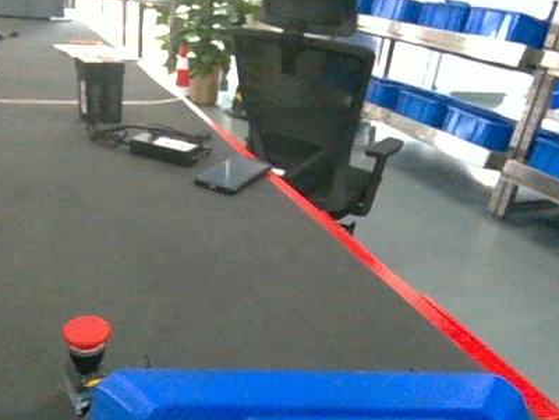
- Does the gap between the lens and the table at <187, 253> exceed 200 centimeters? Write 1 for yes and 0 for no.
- 0
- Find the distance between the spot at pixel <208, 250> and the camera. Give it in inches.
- Maybe 31 inches.
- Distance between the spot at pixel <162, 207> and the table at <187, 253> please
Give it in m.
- About 0.16 meters apart.
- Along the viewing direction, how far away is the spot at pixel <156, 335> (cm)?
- It's about 57 centimeters away.
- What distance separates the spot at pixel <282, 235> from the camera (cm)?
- Depth: 86 centimeters.
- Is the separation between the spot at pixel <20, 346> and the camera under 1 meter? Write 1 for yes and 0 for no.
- 1
